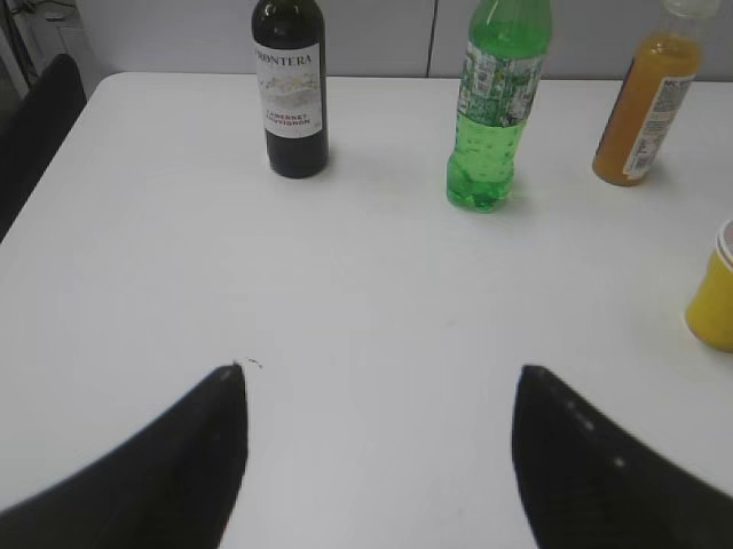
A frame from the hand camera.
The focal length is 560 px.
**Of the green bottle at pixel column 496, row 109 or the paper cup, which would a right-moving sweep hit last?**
The paper cup

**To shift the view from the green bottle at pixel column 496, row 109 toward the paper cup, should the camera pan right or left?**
Right

